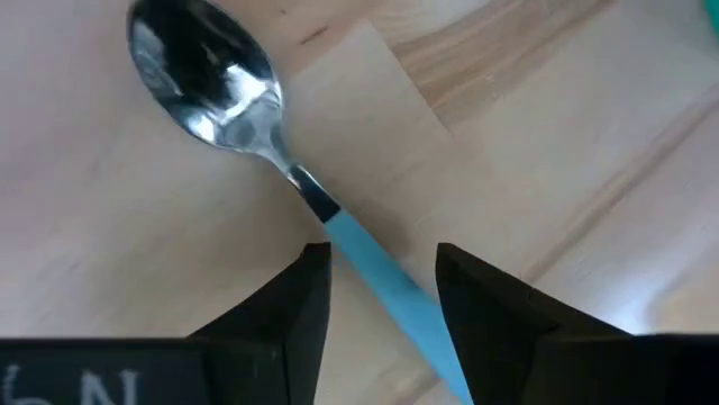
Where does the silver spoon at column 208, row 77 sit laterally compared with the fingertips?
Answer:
Left by 4.8 cm.
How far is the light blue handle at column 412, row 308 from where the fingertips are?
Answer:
1.7 cm.
